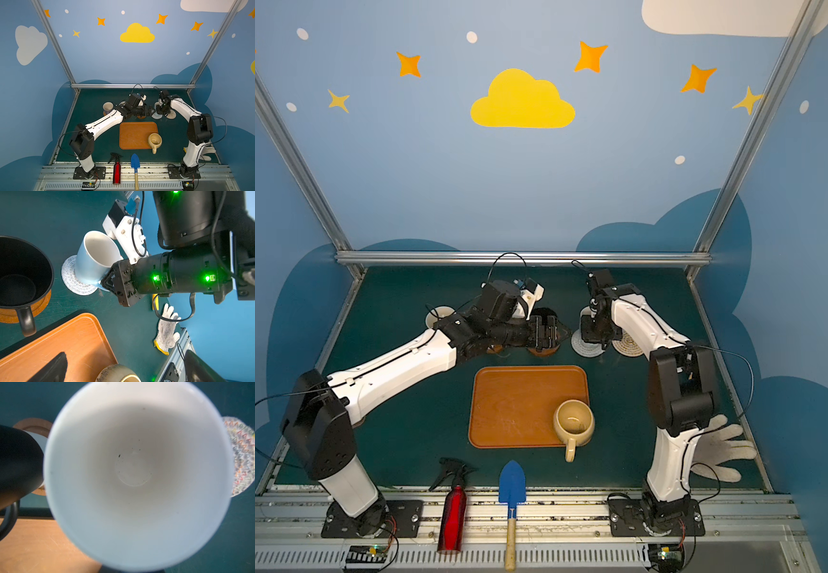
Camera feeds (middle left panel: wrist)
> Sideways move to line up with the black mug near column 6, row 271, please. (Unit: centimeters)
It's 20.6 centimeters left.
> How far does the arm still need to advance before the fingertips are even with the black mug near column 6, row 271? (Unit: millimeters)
I'd say 135 millimeters.
